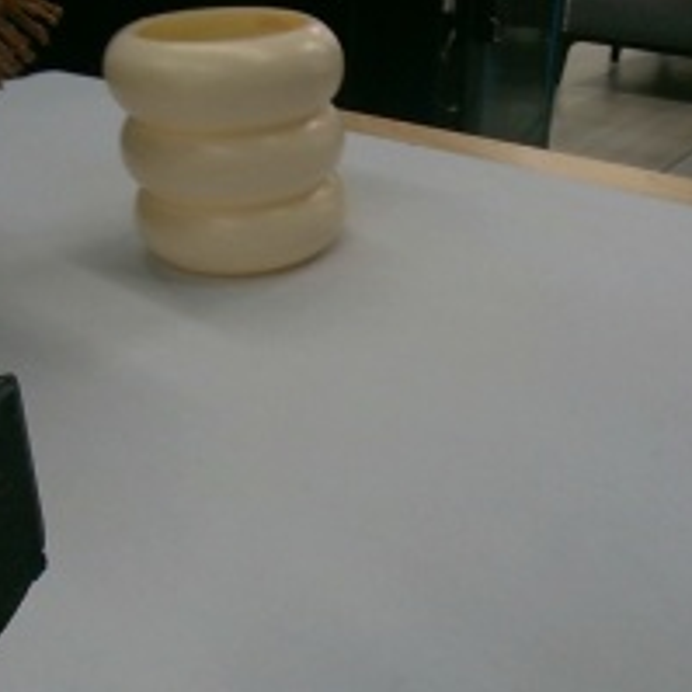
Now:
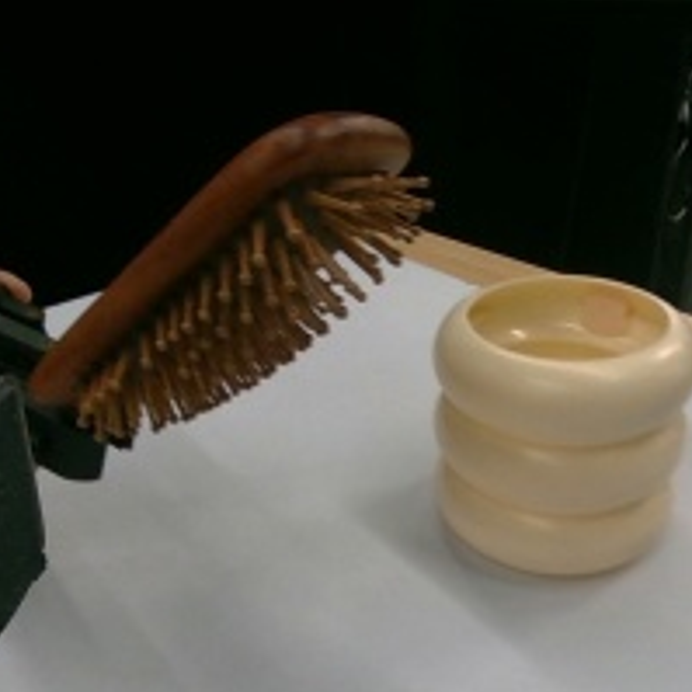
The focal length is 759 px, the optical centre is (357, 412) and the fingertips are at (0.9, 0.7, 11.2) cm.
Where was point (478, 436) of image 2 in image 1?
[158, 142]
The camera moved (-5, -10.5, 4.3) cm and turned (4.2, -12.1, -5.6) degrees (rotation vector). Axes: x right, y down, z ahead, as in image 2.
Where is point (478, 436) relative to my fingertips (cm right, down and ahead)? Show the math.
Same point in image 1: (158, 142)
Lens distortion: small
Corrected for the turn = (158, 142) rotated by (-4.2, 12.1, 5.6) degrees = (348, 200)
Parallax in y = 200 - 436 = -236 px
Pixels from centre = 200 - 412 = -212 px
Depth = (focal length * move down - pixels from centre * move ahead) / parallax = (759 * (-10.5) - (-212) * 4.3) / (-236) = (-7969.5 - (-911.6)) / (-236) = -7057.9 / (-236) = 29.9 cm
Right of the camera = (x - centre x) * depth / focal length = (478 - 357) * 29.9 / 759 = 4.8 cm
Down from the camera = (y - centre y) * depth / focal length = (436 - 412) * 29.9 / 759 = 0.9 cm
Offset = (right, down, depth) - fingertips = (4.8, 0.9, 29.9) - (0.9, 0.7, 11.2) = (3.9, 0.2, 18.7) cm
Would closing now pinch that exact spot? no
